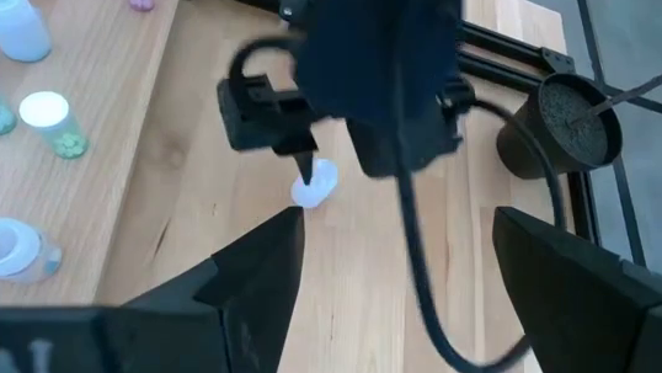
[request] Where, right or left, would the bottle located at 10,20 be in a left-right mirrored copy of the picture?
[reply] right
[request] Turning the photo upside down by flipping it top to bottom, on which side would the plant pot located at 582,145 appear, right or left?
[reply] right
